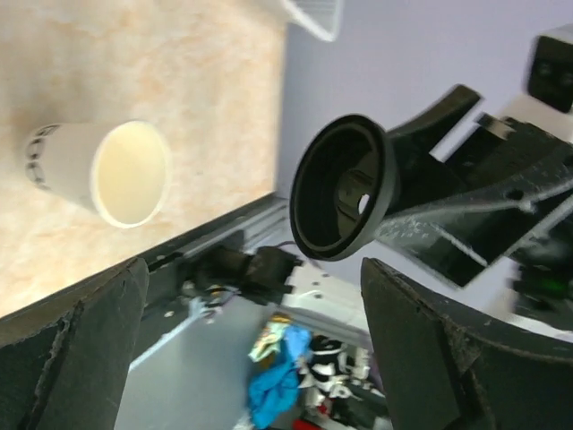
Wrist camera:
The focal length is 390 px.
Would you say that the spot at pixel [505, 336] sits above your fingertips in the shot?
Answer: no
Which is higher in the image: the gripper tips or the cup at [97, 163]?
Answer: the cup at [97, 163]
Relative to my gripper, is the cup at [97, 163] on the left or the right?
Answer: left
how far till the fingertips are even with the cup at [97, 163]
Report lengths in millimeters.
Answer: 129 mm
